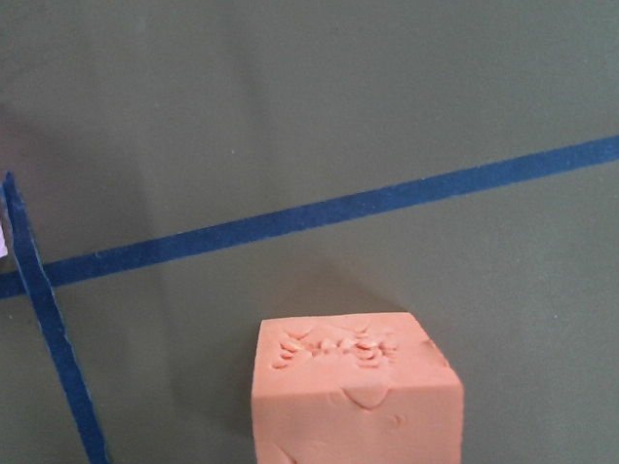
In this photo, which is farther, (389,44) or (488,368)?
(488,368)

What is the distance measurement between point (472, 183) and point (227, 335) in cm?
11.6

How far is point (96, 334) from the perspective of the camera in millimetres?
182

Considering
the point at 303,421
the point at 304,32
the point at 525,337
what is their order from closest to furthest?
1. the point at 303,421
2. the point at 304,32
3. the point at 525,337

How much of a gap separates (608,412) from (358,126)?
6.77 inches

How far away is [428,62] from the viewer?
17.1 cm

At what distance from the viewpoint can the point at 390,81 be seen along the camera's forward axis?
171mm

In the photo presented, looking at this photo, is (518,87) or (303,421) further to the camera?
(518,87)

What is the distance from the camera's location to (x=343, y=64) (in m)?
0.169

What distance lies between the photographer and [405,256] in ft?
0.603

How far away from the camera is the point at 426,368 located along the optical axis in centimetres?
13.9

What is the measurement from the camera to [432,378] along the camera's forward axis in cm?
13.3

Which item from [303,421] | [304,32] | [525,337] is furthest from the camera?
[525,337]

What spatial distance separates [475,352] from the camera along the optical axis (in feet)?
0.635

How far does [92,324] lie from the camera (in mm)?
181

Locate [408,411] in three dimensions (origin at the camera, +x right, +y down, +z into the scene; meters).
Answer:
(0.029, 0.052, 0.130)

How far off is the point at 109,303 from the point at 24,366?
44 mm

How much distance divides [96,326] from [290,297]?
3.08 inches

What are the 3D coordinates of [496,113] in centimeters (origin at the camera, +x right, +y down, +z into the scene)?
(7.2, -4.6, 17.5)

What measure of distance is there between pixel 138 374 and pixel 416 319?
0.117 metres

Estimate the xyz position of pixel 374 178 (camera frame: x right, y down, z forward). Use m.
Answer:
(0.026, -0.021, 0.177)
